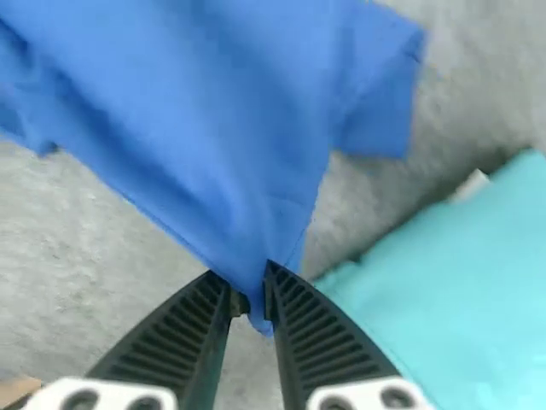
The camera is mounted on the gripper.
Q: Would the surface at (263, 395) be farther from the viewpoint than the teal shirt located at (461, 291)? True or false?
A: true
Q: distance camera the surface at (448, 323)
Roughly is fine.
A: 22 centimetres
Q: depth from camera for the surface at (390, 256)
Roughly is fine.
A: 23 centimetres
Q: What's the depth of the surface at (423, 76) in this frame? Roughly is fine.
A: 24 centimetres
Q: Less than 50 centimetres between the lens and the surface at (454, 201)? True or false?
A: true
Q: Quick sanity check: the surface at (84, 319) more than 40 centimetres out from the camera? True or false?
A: false
